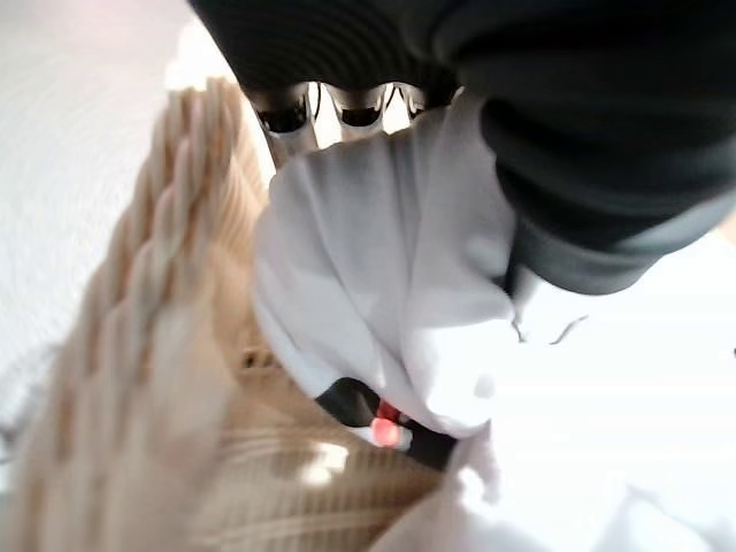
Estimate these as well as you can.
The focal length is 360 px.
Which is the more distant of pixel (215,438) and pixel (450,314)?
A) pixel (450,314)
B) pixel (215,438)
B
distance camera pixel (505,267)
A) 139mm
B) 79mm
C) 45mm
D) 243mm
B
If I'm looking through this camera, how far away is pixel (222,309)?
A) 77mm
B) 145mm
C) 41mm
B
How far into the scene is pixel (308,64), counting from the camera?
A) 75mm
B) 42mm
A
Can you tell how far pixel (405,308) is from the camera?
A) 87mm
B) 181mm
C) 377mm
A
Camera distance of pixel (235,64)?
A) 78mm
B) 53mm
A
